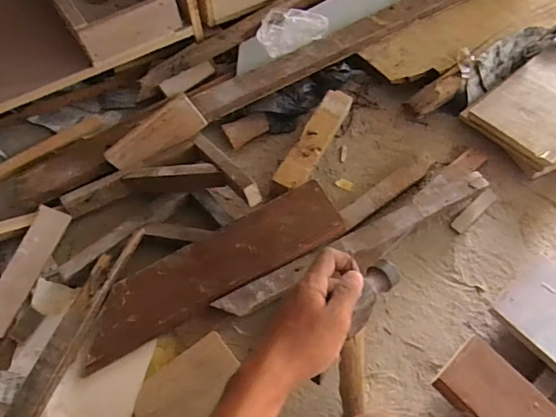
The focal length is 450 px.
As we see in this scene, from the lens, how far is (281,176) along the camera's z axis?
647 millimetres

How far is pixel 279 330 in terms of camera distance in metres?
0.348

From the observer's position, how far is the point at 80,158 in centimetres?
65.6

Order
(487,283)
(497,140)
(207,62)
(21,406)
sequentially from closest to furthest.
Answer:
(21,406)
(487,283)
(497,140)
(207,62)

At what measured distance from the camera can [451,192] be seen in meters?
0.632

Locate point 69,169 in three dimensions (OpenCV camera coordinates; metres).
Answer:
(-0.297, -0.055, 0.648)

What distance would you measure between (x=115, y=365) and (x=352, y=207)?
375 mm

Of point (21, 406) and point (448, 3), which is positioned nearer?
point (21, 406)

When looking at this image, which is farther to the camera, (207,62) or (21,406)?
(207,62)

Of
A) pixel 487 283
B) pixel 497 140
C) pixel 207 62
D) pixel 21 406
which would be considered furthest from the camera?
pixel 207 62

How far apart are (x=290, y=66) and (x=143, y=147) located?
0.271 m

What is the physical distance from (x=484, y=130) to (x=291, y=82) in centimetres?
31.4

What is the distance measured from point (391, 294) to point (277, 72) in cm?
39.1

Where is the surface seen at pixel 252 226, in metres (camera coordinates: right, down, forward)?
(-0.034, 0.025, 0.602)

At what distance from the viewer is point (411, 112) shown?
0.734 metres

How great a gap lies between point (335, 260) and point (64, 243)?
1.386 feet

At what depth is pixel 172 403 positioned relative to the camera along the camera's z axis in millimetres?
535

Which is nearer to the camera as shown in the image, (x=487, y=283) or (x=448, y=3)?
(x=487, y=283)

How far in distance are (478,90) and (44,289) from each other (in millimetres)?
712

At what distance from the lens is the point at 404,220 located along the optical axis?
1.996 feet

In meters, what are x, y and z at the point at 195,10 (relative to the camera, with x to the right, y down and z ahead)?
(-0.130, -0.312, 0.714)

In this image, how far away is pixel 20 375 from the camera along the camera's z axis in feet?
1.822

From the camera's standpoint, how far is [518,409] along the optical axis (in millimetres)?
499
